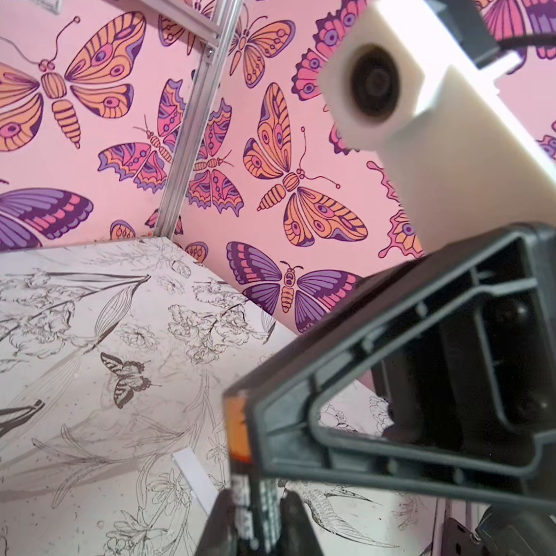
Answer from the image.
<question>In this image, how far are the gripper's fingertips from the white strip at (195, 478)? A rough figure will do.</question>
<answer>33 centimeters</answer>
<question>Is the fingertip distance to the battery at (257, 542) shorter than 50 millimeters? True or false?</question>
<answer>true</answer>
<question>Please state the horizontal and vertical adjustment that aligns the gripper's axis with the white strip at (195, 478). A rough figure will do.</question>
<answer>7 centimeters left, then 24 centimeters down</answer>
